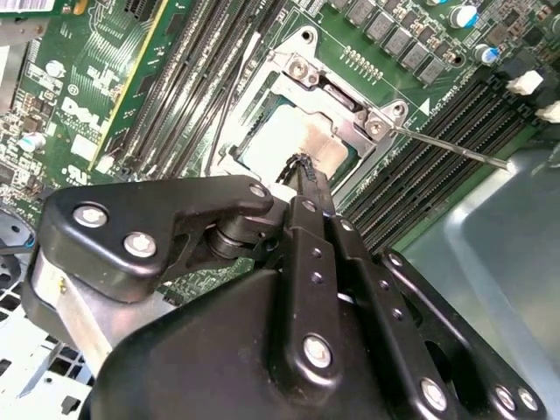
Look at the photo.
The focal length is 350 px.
Seen from the camera, of point 357,297 and point 336,166 the further one is point 336,166.
The depth of the cpu at 284,139 is 17.4 centimetres.
From the camera's viewpoint, the closer of point 297,80 and point 330,390 is point 330,390.
Of the two, point 204,283 and point 438,318, the farther is point 204,283.
From the lens, point 133,204 is about 8.3 centimetres away.
A string stretched from the cpu at 284,139 to point 133,204 would measure 10.4 centimetres.
